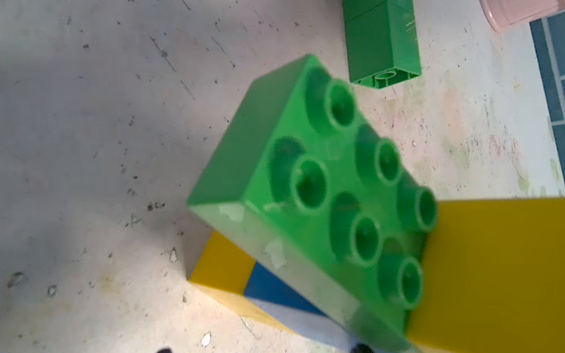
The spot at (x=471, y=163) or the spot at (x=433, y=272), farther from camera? the spot at (x=471, y=163)
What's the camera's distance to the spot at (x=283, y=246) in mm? 62 mm
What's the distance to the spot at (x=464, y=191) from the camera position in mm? 336 mm
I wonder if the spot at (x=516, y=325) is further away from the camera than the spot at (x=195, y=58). nope
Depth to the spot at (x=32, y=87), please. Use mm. 119 mm
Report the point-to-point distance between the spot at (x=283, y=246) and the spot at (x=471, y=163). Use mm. 338 mm
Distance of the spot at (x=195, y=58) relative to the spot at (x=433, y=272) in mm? 128 mm
